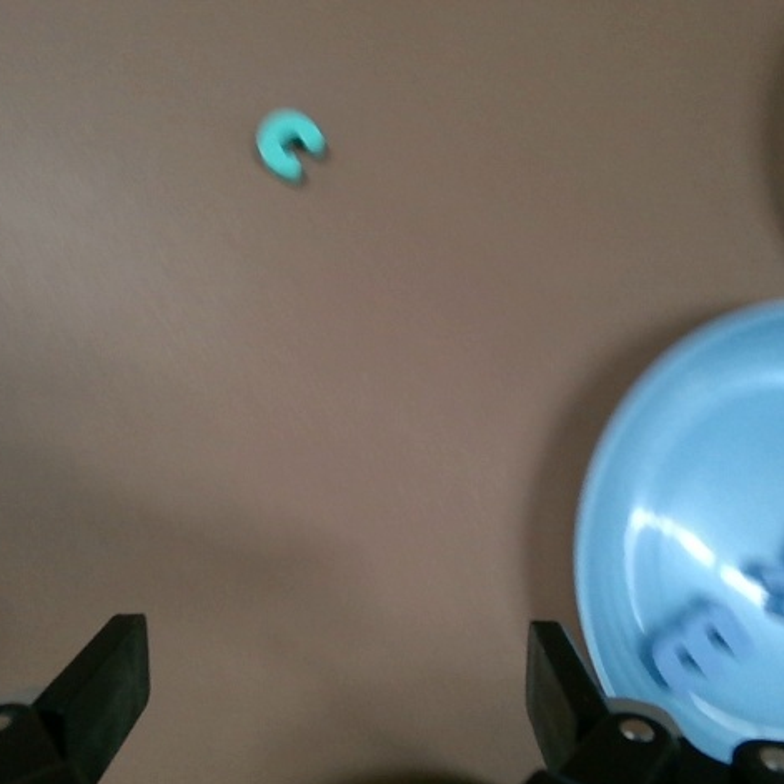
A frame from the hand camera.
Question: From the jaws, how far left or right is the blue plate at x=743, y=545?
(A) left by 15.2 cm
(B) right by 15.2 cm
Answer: B

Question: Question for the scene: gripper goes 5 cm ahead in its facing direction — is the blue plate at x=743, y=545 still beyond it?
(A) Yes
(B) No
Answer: A

